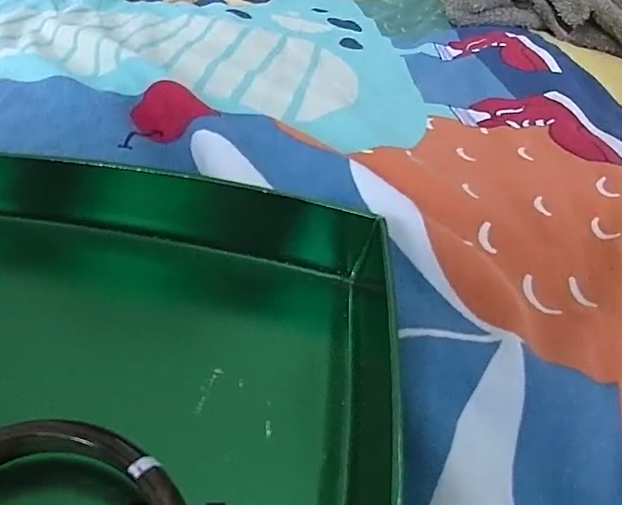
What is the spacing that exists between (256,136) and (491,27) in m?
0.410

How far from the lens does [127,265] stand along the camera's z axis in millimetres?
180

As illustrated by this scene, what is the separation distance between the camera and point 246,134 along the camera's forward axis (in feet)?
0.786

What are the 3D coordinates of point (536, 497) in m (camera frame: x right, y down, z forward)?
(0.071, 0.065, 0.129)

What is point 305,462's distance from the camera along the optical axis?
0.139m

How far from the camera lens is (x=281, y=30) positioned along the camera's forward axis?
0.465 meters

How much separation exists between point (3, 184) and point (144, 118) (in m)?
0.088

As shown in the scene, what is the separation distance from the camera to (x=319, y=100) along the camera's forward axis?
1.071 ft

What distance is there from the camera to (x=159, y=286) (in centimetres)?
17.5

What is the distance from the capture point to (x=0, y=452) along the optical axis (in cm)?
10.5

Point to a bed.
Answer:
[601,288]

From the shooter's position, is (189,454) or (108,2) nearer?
(189,454)

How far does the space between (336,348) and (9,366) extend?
108 mm

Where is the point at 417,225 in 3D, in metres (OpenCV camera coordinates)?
(0.044, -0.012, 0.210)

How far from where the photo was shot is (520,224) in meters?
0.240

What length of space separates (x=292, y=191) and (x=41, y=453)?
0.144 meters

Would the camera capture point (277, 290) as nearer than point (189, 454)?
No

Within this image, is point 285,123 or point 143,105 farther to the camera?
point 285,123
